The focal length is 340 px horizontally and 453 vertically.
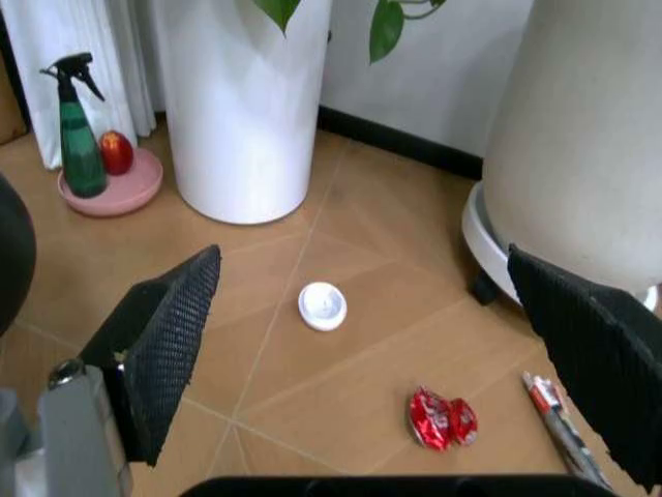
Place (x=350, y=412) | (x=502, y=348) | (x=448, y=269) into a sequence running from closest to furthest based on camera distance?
(x=350, y=412) < (x=502, y=348) < (x=448, y=269)

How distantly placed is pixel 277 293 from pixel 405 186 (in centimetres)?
51.3

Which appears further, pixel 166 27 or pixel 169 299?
pixel 166 27

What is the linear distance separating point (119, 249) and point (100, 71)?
317mm

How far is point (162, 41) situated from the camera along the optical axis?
0.639 m

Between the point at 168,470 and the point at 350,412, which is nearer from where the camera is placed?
the point at 168,470

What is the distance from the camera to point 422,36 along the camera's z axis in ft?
3.171

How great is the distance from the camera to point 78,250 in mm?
653

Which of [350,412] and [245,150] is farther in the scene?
[245,150]

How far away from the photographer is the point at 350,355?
598 mm

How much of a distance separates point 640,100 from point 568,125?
8.6 centimetres

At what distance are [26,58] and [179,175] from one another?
0.336 metres

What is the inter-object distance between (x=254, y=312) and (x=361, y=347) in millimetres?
205

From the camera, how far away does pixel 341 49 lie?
104.3cm

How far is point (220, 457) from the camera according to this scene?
46.2cm

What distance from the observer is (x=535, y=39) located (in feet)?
1.883

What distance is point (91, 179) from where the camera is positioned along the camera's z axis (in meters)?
0.731

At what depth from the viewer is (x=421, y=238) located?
0.843m

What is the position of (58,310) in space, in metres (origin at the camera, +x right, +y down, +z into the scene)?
(-0.462, 0.076, 0.565)

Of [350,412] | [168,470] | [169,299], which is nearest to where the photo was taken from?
[169,299]

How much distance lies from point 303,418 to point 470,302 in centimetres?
42.6

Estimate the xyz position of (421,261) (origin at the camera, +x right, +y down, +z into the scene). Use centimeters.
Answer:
(22.6, 1.9, 78.9)

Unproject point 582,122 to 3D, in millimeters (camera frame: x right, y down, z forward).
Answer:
(399, -149, 508)
